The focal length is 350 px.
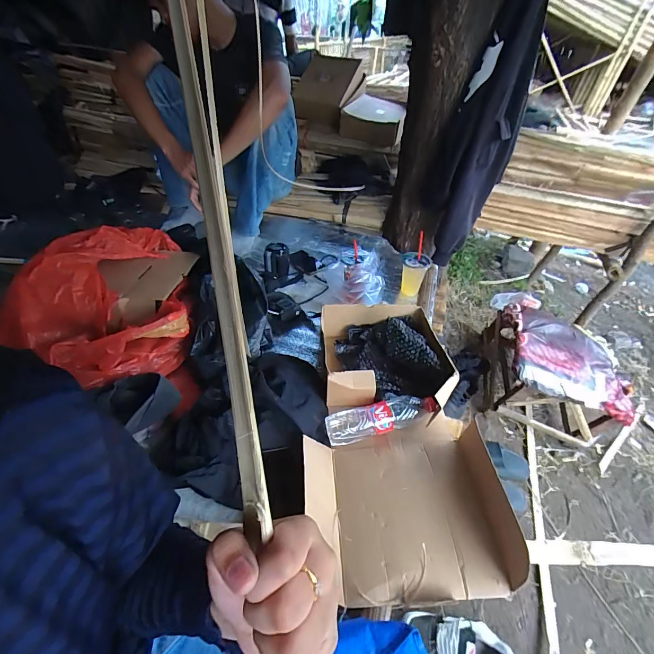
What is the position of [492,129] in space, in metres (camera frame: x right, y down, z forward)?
(0.453, -0.542, 0.949)

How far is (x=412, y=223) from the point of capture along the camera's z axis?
124.4 centimetres

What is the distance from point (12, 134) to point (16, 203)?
230mm

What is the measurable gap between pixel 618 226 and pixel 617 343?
0.843 m

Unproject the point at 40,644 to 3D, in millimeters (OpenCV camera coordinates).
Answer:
(-166, 184, 200)

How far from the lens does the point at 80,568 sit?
8.76 inches

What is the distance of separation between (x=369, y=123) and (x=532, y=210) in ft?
2.595

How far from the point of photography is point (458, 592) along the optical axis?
495mm

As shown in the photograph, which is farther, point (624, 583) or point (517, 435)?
point (517, 435)

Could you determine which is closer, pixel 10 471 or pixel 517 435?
pixel 10 471

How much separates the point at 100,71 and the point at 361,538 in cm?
225.8

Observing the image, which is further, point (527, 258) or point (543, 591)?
point (527, 258)

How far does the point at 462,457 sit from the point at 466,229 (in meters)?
0.787

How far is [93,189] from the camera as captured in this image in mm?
1350

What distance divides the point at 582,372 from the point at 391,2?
1.399 meters

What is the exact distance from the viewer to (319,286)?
113.2cm

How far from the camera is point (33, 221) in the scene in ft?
4.157

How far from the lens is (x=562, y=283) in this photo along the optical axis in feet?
7.803

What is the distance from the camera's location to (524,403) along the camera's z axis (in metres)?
1.266

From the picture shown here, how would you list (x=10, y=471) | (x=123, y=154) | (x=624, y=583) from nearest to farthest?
(x=10, y=471)
(x=624, y=583)
(x=123, y=154)

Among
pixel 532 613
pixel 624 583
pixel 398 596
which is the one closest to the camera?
pixel 398 596

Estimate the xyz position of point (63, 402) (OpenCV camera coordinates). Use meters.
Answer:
(-0.161, 0.046, 0.212)

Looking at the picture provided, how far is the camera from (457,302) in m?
1.730
